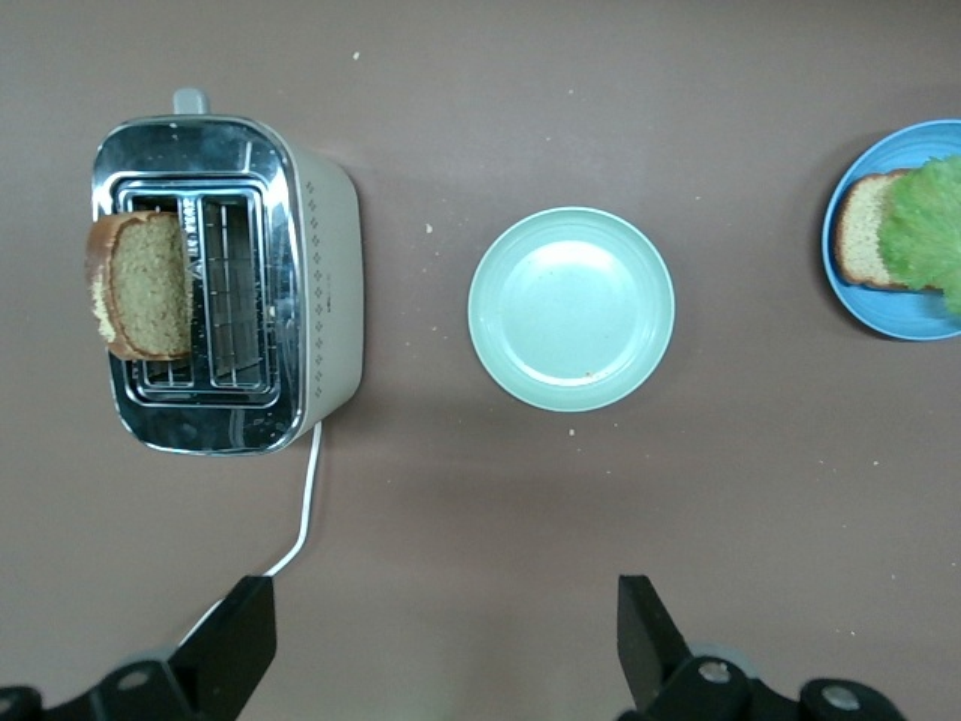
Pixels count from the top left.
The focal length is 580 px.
Left or right: which way must the jaws travel to line up with the plate at (572, 292)?

Right

For alignment with the toaster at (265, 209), how should the TCP move sideways and vertically in the tool frame?

14.6 centimeters to the left, 15.2 centimeters up

Along the gripper's pointing direction, how far is the fingertip plane from the plate at (572, 292)?

About 42.5 centimeters

For the tool to point directly at the plate at (572, 292), does it move up or down in the camera picture?

Up

How much more forward travel do the fingers need to be level with the toaster?

About 26.0 centimeters

